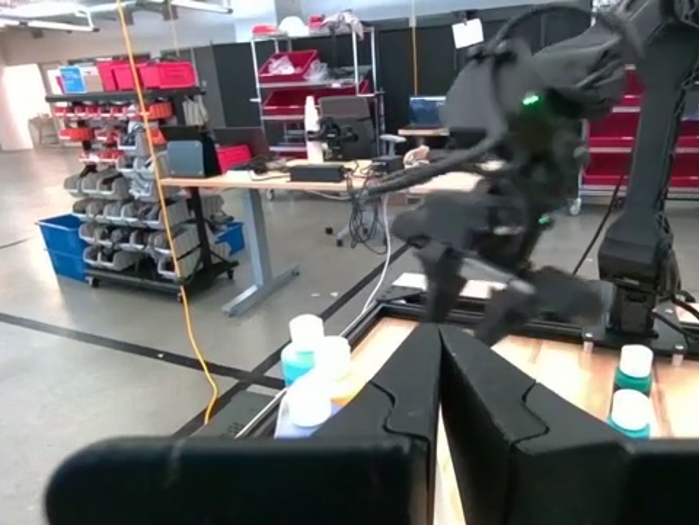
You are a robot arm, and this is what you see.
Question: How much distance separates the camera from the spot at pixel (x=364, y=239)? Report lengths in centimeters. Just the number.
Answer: 372.5

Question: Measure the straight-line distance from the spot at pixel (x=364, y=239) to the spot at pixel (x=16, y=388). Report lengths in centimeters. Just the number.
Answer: 230.9

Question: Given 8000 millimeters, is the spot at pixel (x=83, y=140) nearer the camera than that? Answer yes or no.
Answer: yes

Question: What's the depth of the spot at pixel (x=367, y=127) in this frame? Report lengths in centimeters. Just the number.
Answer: 303.5

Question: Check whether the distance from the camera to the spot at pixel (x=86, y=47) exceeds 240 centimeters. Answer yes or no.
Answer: yes

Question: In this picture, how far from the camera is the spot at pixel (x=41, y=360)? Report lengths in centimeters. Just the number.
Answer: 248.2

